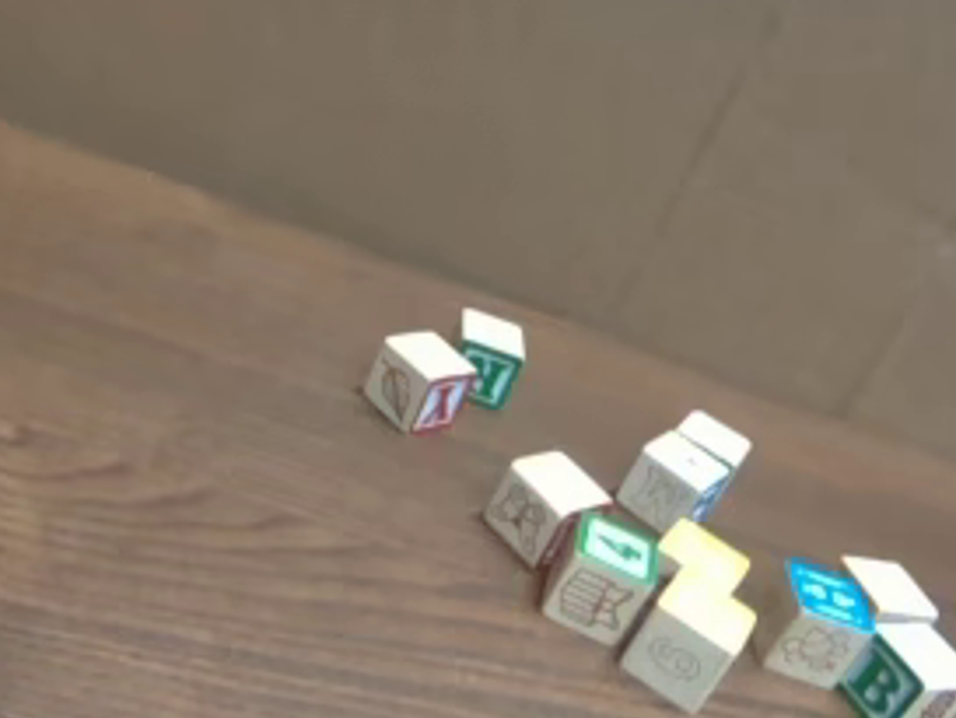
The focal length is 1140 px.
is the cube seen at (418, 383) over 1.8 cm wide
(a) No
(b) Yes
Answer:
b
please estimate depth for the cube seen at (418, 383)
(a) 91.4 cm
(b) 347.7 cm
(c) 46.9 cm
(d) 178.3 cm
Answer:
c
